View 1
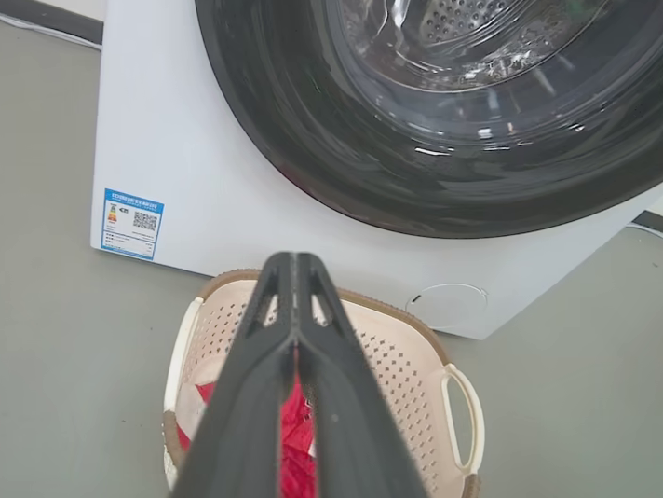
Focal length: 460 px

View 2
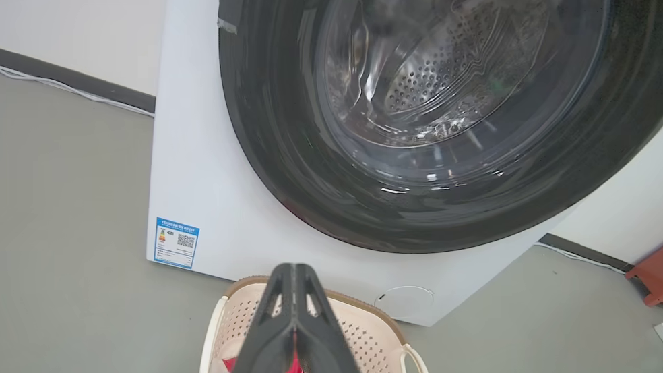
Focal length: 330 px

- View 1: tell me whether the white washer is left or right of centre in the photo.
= left
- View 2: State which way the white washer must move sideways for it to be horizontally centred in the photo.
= right
